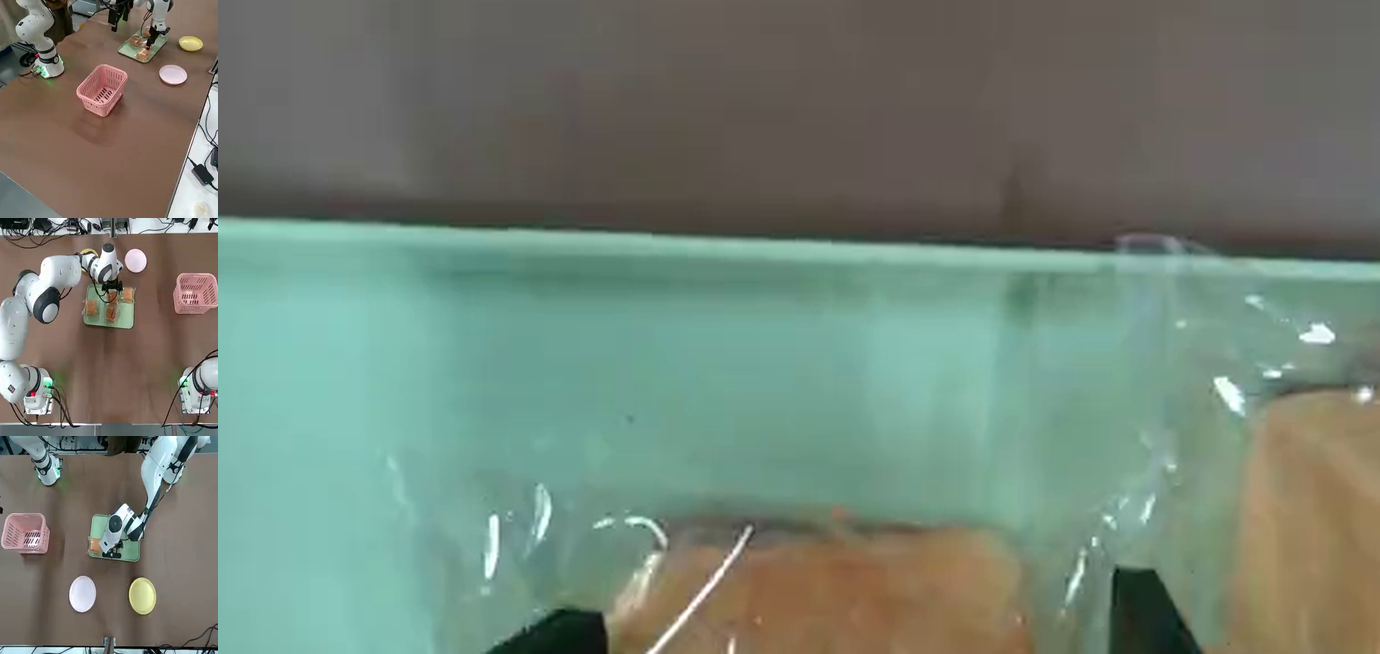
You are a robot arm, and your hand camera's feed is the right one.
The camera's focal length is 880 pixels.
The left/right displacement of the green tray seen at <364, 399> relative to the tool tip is nine centimetres left.
